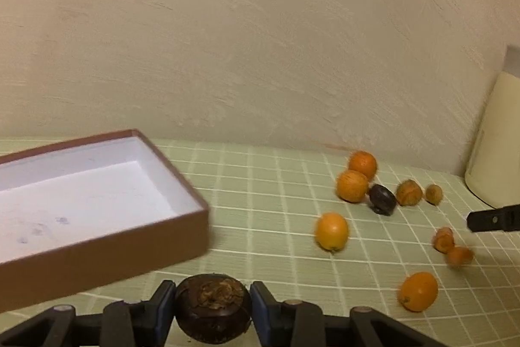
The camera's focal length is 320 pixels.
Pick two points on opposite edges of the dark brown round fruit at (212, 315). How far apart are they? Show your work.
Actual size ≈ 3.2 cm
Edges: (212, 273), (212, 344)
Size in the image = 344 - 273 = 71 px
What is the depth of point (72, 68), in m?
0.449
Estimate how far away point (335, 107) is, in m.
0.455
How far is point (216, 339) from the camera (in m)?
0.130
